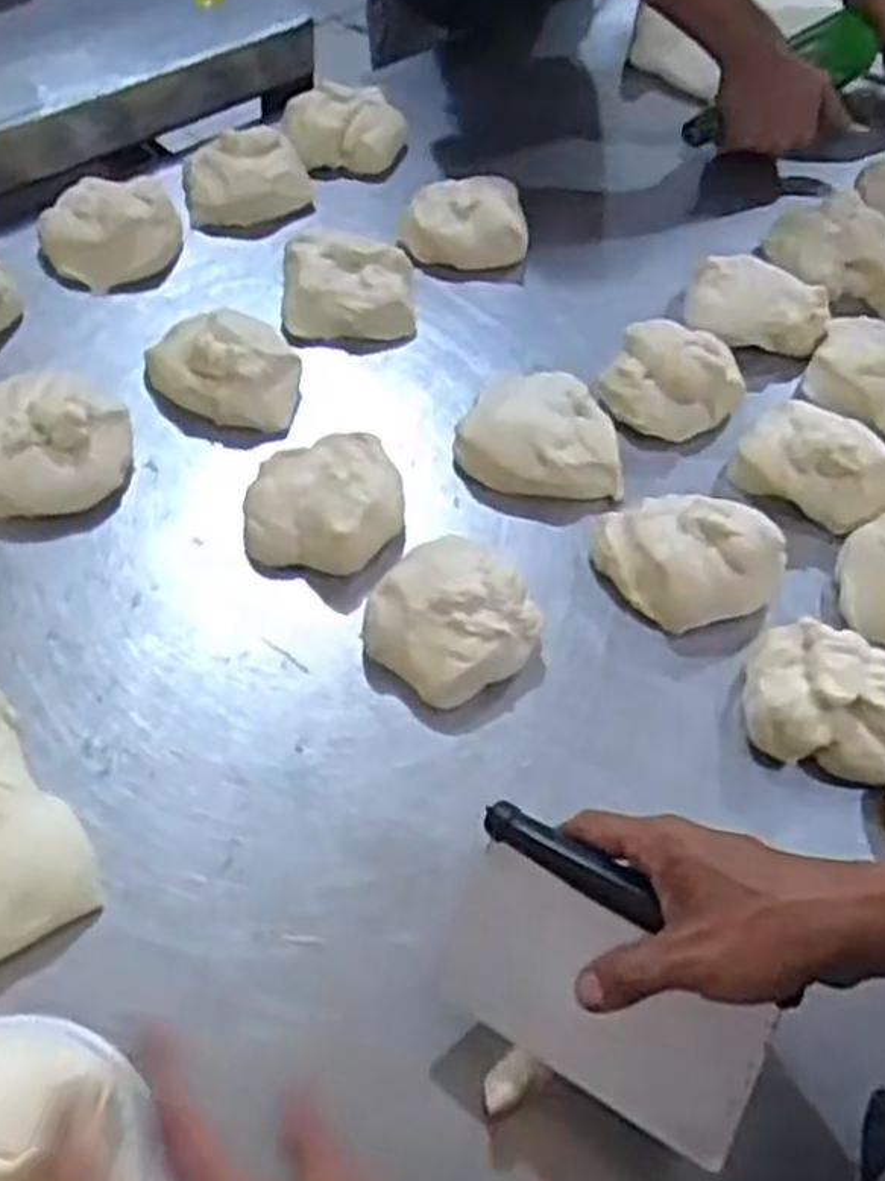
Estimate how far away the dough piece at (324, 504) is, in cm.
72.0
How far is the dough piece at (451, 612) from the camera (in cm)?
66.3
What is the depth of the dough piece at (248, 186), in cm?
93.5
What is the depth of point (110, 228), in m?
0.86
